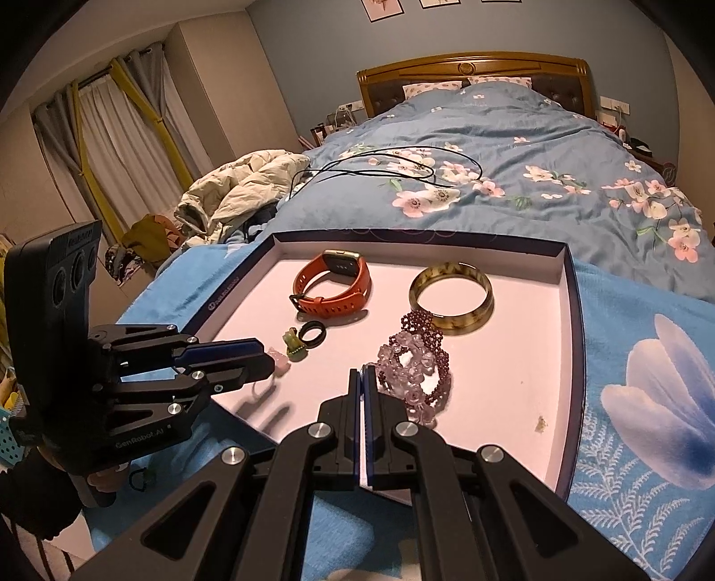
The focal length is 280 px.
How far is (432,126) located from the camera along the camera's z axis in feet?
2.60

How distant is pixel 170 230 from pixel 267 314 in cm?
200.8

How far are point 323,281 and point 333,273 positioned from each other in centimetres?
1.3

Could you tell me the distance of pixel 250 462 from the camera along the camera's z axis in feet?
0.21

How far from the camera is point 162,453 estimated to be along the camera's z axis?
0.16m

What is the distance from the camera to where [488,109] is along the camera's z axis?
975mm

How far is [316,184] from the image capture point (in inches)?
22.51

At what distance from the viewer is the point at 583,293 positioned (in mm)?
154

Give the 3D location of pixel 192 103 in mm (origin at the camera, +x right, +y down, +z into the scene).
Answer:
(-1532, -1890, 1625)

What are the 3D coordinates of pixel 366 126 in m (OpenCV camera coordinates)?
(0.043, -1.140, 1.432)

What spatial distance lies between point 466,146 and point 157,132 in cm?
256.6

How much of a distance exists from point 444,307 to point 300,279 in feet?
0.42

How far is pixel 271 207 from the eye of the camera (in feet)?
2.56

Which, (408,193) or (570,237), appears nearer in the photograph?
(570,237)

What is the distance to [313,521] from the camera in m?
0.11

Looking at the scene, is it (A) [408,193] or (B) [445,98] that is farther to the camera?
(B) [445,98]

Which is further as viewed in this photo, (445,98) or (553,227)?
(445,98)
